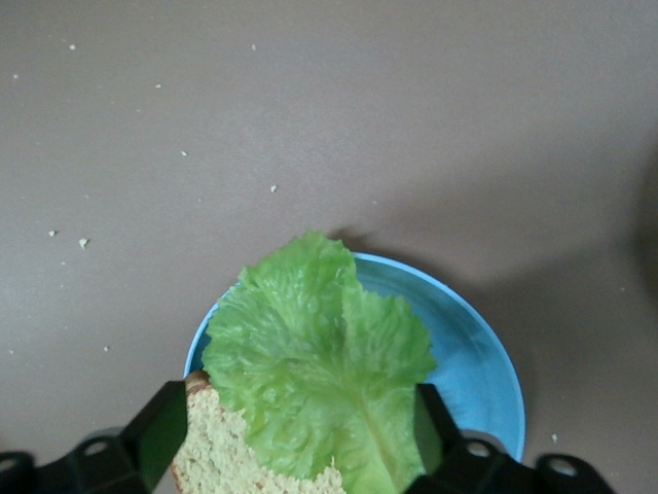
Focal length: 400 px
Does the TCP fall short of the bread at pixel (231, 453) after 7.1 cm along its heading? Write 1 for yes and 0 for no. 0
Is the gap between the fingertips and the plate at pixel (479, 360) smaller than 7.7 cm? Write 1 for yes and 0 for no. 0
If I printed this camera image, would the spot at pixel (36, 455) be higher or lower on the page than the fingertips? lower
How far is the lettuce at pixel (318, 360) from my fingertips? 1.5 cm
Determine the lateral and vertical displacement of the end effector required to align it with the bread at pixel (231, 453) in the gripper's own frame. left: 4.1 cm, down: 5.3 cm
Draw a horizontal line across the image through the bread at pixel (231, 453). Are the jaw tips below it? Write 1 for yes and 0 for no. 0
